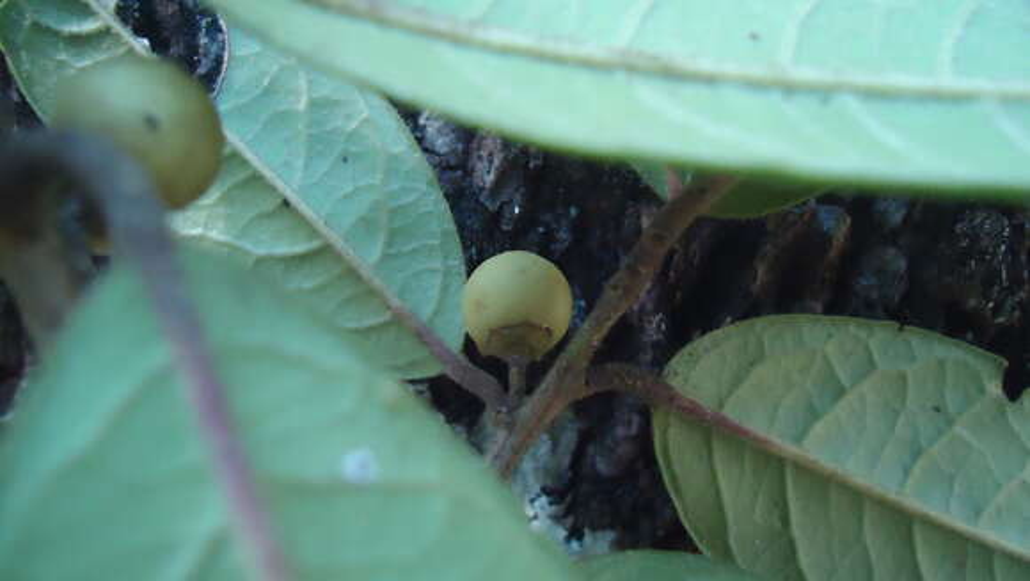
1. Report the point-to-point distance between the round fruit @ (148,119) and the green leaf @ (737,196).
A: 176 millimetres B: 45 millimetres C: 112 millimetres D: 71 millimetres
B
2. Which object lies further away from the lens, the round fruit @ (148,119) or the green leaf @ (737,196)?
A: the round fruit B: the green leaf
B
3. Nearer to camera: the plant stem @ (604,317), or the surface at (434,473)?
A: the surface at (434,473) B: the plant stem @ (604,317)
A
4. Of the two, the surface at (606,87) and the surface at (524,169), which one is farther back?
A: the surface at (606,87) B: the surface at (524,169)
B
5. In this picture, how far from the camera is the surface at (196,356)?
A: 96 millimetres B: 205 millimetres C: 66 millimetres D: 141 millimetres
A
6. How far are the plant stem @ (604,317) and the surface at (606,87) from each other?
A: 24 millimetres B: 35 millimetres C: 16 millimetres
B
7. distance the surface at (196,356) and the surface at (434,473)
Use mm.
14 millimetres
